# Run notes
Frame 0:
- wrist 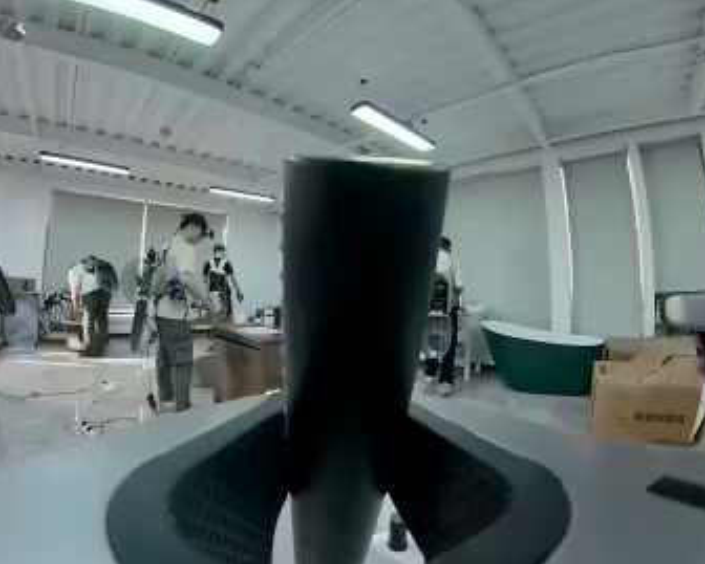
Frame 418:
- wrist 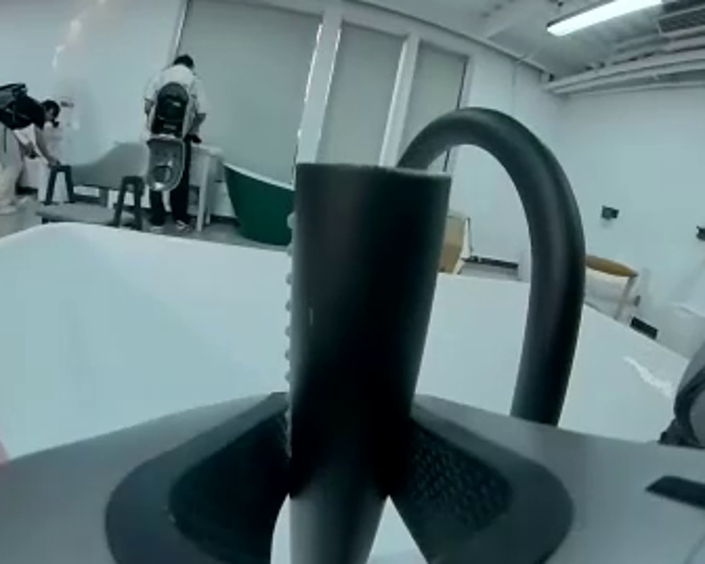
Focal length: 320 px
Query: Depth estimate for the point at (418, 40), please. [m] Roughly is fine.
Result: 3.1
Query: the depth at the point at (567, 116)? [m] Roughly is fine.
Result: 3.6
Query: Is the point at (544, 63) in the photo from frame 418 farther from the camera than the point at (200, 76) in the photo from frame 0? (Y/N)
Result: Y
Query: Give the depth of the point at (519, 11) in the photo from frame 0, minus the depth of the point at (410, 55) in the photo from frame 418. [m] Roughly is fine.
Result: -1.6
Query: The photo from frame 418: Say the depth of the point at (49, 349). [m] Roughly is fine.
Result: 0.5
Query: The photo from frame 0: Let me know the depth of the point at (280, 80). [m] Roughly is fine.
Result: 2.5
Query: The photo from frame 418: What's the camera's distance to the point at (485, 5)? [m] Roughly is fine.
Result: 2.5
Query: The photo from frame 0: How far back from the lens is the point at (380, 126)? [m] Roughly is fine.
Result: 2.7
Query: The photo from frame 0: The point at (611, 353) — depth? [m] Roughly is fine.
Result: 2.4
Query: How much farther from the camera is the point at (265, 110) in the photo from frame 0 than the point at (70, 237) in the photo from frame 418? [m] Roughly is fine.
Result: 2.2
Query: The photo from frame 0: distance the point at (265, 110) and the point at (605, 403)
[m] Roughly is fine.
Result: 3.8
